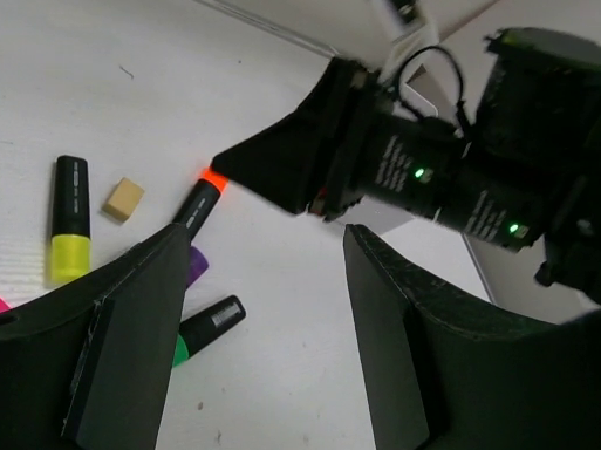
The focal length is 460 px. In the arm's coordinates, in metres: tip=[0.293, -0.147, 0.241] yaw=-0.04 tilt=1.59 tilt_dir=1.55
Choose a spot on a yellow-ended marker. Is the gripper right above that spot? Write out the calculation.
Yellow-ended marker: at (68, 218)
Where the gripper would land: (44, 394)
Offset right in the image ≈ -0.026 m (as if seen from straight overhead; perspective puts the point's pixel right of the landing spot)
Offset up in the image ≈ 0.115 m
Image right, in the arm's axes = (cos(yaw), sin(yaw)) = (cos(-0.04), sin(-0.04)) = (0.999, -0.040)
Image up, in the arm's axes = (-sin(yaw), cos(yaw)) = (0.040, 0.999)
Move = offset right × image right + offset up × image up = -0.026 × (0.999, -0.040) + 0.115 × (0.040, 0.999) = (-0.021, 0.116) m
Goal = tip + move = (0.293, -0.147) + (-0.021, 0.116) = (0.272, -0.031) m
Distance to move = √((-0.021)² + 0.116²) = 0.118 m
Lined up (within 0.02 m)? 0.118 ≥ 0.02, so no
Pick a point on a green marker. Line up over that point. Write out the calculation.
Green marker: at (212, 316)
Where the gripper would land: (44, 394)
Offset right in the image ≈ 0.108 m
Offset up in the image ≈ 0.078 m
Image right, in the arm's axes = (cos(yaw), sin(yaw)) = (cos(-0.04), sin(-0.04)) = (0.999, -0.040)
Image up, in the arm's axes = (-sin(yaw), cos(yaw)) = (0.040, 0.999)
Move = offset right × image right + offset up × image up = 0.108 × (0.999, -0.040) + 0.078 × (0.040, 0.999) = (0.111, 0.074) m
Goal = tip + move = (0.293, -0.147) + (0.111, 0.074) = (0.404, -0.073) m
Distance to move = √(0.111² + 0.074²) = 0.133 m
Lined up already (within 0.02 m)? 0.133 ≥ 0.02, so no
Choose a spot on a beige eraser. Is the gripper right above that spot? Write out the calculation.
Beige eraser: at (123, 199)
Where the gripper would land: (44, 394)
Offset right in the image ≈ 0.010 m
Offset up in the image ≈ 0.153 m
Image right, in the arm's axes = (cos(yaw), sin(yaw)) = (cos(-0.04), sin(-0.04)) = (0.999, -0.040)
Image up, in the arm's axes = (-sin(yaw), cos(yaw)) = (0.040, 0.999)
Move = offset right × image right + offset up × image up = 0.010 × (0.999, -0.040) + 0.153 × (0.040, 0.999) = (0.016, 0.152) m
Goal = tip + move = (0.293, -0.147) + (0.016, 0.152) = (0.309, 0.005) m
Distance to move = √(0.016² + 0.152²) = 0.153 m
Lined up (within 0.02 m)? 0.153 ≥ 0.02, so no
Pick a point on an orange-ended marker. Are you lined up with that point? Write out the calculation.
Orange-ended marker: at (197, 204)
Where the gripper would land: (44, 394)
Offset right in the image ≈ 0.076 m
Offset up in the image ≈ 0.177 m
Image right, in the arm's axes = (cos(yaw), sin(yaw)) = (cos(-0.04), sin(-0.04)) = (0.999, -0.040)
Image up, in the arm's axes = (-sin(yaw), cos(yaw)) = (0.040, 0.999)
Move = offset right × image right + offset up × image up = 0.076 × (0.999, -0.040) + 0.177 × (0.040, 0.999) = (0.083, 0.174) m
Goal = tip + move = (0.293, -0.147) + (0.083, 0.174) = (0.376, 0.027) m
Distance to move = √(0.083² + 0.174²) = 0.193 m
Lined up (within 0.02 m)? 0.193 ≥ 0.02, so no
